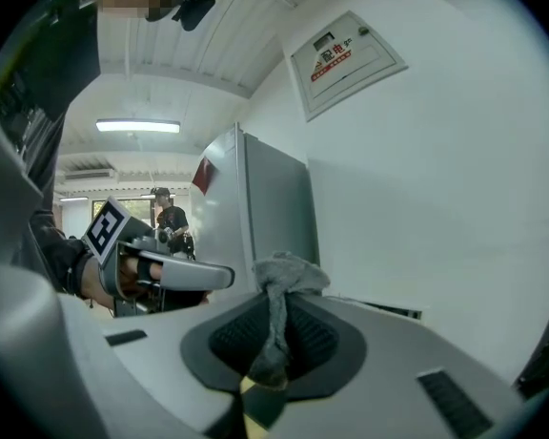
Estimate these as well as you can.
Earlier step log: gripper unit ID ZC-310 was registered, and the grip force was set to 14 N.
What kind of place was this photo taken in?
An indoor room with white walls

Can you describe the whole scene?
A grey cloth hangs at the end of a gripper in the foreground, with a tall pale cabinet or fridge and a white wall behind it. On the left, a hand is holding another device with a black and white square marker on it, and a person in a dark cap and dark clothes is in the background. A long ceiling light is on overhead.

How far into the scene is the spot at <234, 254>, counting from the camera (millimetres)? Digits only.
509

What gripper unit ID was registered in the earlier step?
The registered gripper unit ID was ZC-310.

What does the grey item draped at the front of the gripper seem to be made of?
It seems to be made of soft fabric.

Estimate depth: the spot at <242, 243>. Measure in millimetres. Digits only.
477

